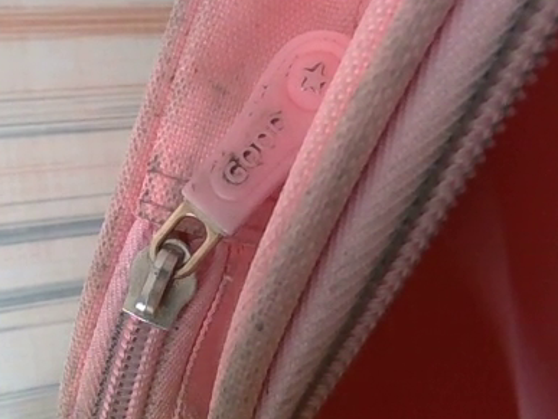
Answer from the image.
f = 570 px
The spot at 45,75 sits 60 cm from the camera.
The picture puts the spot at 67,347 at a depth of 62 cm.
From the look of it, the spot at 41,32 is 60 cm from the camera.
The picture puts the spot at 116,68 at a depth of 63 cm.
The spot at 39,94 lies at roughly 60 cm from the camera.
